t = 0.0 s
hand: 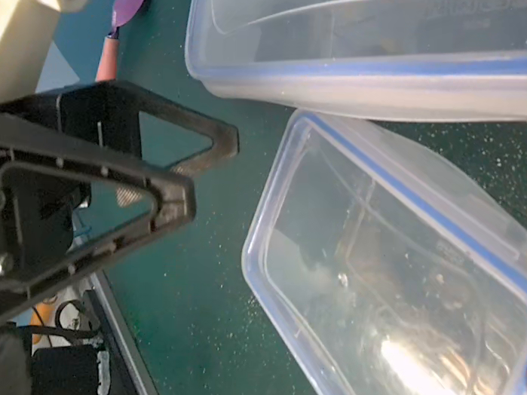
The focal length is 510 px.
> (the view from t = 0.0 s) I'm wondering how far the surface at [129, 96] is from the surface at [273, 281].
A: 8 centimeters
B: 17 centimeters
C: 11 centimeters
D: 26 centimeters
C
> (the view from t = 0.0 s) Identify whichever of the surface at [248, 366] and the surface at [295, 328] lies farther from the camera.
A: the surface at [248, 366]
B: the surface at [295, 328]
A
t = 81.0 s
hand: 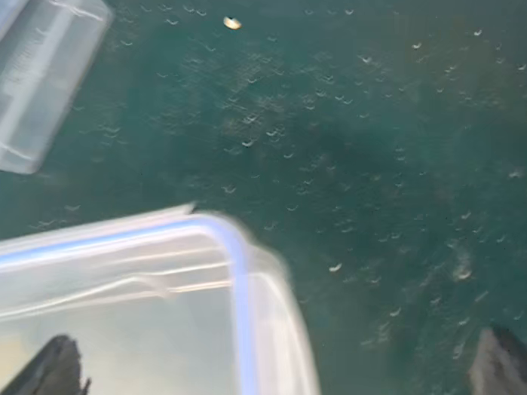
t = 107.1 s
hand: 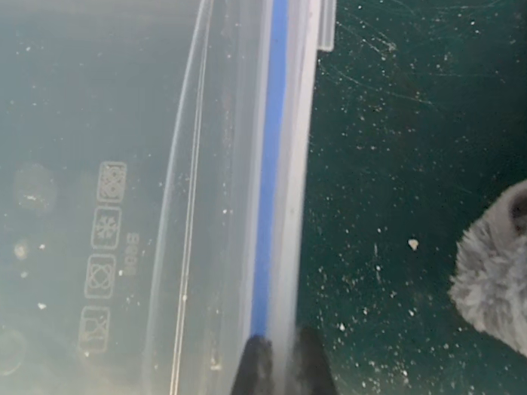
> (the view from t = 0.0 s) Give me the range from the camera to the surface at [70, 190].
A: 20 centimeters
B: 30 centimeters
A
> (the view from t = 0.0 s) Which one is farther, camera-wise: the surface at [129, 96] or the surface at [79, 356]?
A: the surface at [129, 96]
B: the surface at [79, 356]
B
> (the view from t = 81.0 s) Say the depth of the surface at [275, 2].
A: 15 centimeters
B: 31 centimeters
B
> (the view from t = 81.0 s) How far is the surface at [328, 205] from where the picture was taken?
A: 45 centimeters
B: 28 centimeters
B
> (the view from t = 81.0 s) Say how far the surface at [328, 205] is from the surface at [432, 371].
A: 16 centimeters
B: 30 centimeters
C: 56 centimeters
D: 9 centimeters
D
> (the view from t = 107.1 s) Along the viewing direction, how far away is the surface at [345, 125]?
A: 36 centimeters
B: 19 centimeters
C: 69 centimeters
B
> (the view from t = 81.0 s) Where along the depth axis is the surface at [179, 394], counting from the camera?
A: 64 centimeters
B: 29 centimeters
B
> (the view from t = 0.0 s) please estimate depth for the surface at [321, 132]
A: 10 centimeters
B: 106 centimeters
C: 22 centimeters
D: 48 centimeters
C
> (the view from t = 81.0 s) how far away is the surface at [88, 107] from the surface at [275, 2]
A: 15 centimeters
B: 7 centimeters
A
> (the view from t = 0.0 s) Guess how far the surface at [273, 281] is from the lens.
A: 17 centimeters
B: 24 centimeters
B
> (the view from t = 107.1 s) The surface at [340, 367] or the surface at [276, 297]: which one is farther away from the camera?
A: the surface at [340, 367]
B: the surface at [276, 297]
A
